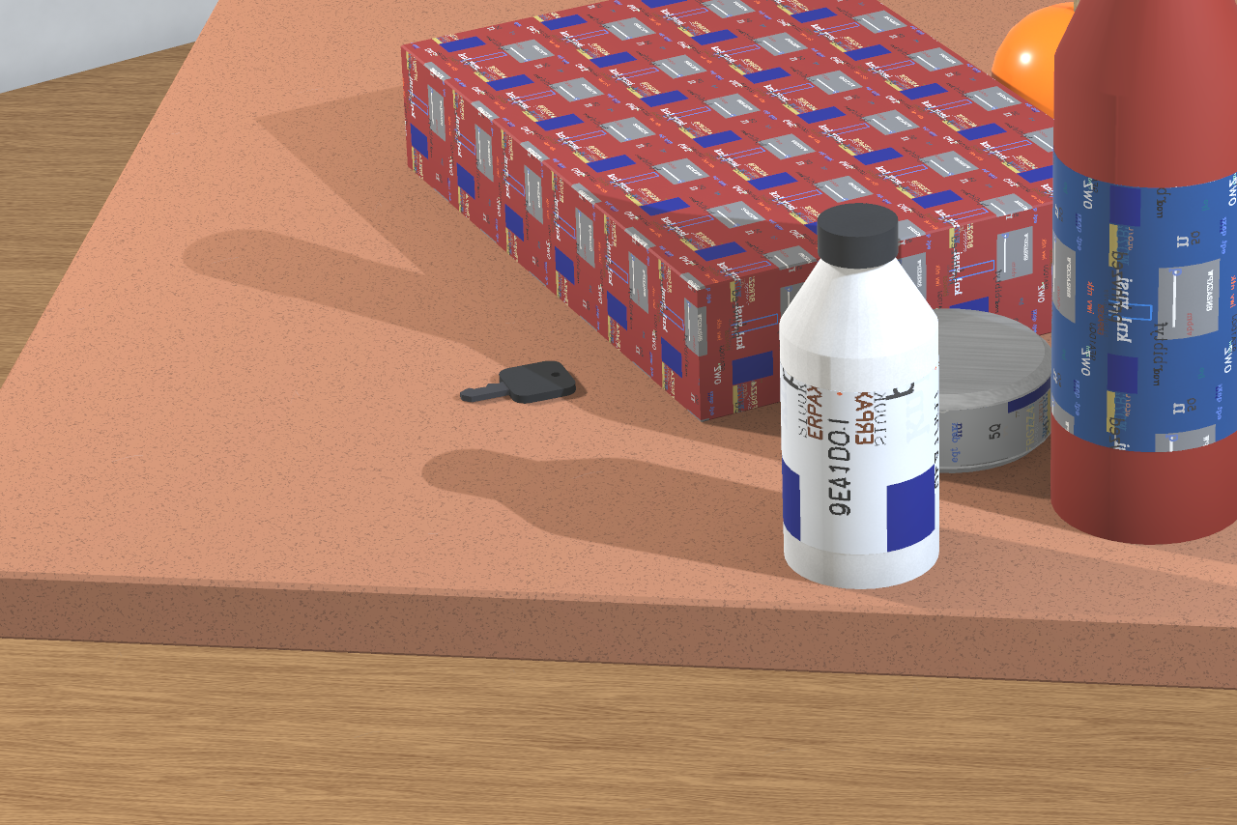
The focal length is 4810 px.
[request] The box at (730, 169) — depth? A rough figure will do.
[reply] 7 ft
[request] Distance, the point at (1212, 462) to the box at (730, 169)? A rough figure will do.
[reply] 1 ft
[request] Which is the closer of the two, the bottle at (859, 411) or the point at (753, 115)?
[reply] the bottle at (859, 411)
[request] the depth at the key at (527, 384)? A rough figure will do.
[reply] 6 ft
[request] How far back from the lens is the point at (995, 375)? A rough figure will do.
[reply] 6 ft
